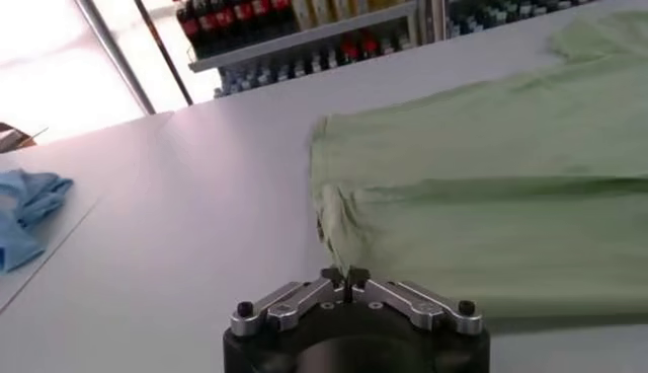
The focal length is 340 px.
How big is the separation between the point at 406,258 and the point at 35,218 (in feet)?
1.657

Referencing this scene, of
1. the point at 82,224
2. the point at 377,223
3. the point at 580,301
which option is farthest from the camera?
the point at 82,224

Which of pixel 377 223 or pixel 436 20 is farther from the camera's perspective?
pixel 436 20

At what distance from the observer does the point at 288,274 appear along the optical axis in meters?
0.284

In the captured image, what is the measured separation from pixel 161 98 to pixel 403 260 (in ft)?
7.240

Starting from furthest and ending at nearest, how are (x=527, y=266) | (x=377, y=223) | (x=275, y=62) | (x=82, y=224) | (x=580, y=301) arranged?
1. (x=275, y=62)
2. (x=82, y=224)
3. (x=377, y=223)
4. (x=527, y=266)
5. (x=580, y=301)

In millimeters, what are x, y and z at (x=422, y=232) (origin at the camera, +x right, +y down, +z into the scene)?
(82, 34, 277)

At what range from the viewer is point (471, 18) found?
131.4 centimetres

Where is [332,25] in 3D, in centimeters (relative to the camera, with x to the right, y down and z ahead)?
(3.1, -59.9, 120.4)

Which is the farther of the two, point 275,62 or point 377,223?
point 275,62

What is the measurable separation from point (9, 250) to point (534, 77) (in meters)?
0.652

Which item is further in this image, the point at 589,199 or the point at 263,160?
the point at 263,160

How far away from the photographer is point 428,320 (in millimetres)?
159

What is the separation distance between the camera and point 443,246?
0.870 feet

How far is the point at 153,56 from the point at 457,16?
1.635 m

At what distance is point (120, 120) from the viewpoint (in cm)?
215.8

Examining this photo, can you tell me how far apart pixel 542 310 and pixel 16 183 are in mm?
631

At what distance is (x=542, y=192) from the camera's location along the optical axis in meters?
0.268

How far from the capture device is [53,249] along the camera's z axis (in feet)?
1.322

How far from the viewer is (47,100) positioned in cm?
209.1

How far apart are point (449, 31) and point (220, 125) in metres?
1.076

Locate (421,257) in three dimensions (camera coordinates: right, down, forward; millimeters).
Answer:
(77, 52, 263)

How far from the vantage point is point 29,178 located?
0.510 m
